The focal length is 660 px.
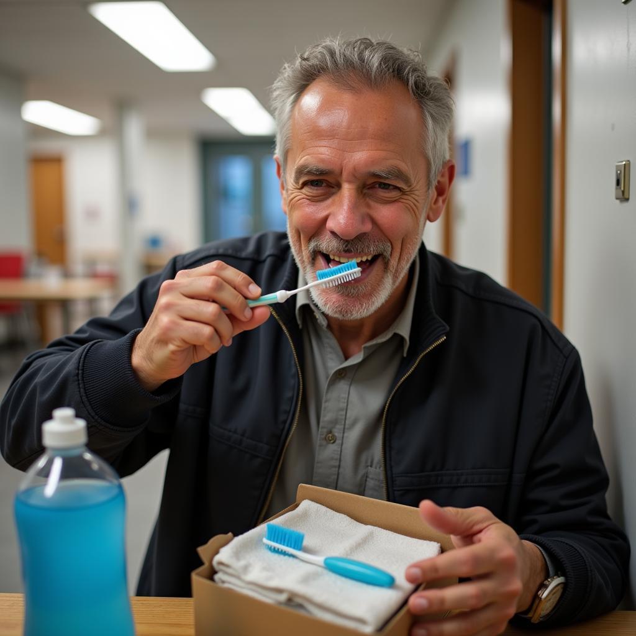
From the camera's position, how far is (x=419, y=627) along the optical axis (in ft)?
2.50

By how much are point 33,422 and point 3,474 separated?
9.44ft

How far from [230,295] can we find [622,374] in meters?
0.77

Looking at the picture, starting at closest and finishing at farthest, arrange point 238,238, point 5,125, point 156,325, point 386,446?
point 156,325 → point 386,446 → point 238,238 → point 5,125

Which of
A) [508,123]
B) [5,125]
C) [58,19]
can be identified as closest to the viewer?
[508,123]

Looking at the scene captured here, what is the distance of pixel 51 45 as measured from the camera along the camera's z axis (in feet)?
21.2

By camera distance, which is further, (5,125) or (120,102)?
(120,102)

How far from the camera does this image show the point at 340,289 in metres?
1.27

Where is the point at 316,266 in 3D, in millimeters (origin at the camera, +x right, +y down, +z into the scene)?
(-3, -101, 1310)

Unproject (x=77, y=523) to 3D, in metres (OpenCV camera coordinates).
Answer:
(-0.24, 0.21, 0.67)

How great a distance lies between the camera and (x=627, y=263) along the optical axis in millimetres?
1229

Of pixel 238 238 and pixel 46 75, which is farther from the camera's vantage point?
pixel 46 75

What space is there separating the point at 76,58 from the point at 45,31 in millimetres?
1048

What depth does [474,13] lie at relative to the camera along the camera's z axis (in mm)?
4160

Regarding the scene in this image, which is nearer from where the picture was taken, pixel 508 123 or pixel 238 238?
pixel 238 238

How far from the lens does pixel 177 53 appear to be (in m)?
6.77

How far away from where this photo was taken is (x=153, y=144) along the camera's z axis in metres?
12.9

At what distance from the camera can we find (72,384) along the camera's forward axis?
3.57ft

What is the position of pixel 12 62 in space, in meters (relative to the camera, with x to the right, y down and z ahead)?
(-3.34, -2.79, 7.21)

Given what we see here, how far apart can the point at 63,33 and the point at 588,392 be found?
6.03 meters

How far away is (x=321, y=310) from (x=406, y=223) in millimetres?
238

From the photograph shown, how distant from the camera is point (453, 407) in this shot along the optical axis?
1236 millimetres

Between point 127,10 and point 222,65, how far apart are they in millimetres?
2040
